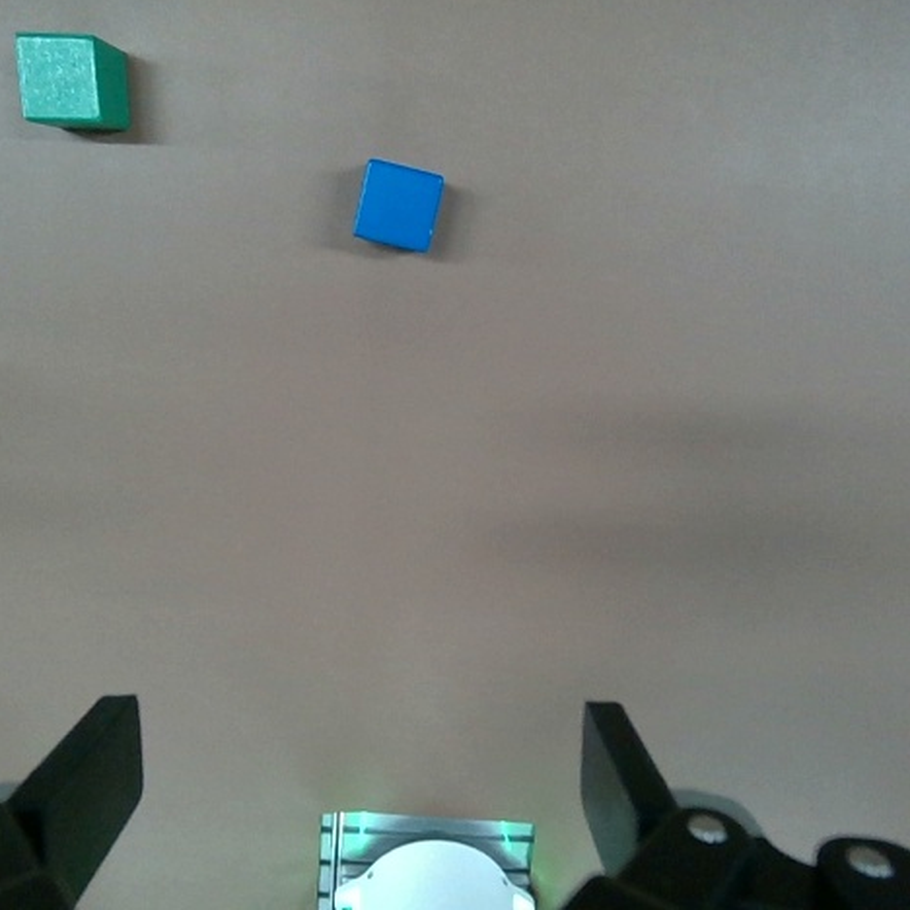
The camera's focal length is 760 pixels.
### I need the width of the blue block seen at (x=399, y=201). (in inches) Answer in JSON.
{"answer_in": 2.0}

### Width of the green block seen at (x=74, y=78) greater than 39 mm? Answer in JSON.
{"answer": true}

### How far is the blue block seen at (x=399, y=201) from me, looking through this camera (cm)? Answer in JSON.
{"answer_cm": 48.1}

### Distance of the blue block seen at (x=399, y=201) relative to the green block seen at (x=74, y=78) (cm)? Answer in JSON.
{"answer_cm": 21.3}

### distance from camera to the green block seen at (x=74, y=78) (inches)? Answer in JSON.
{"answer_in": 18.1}

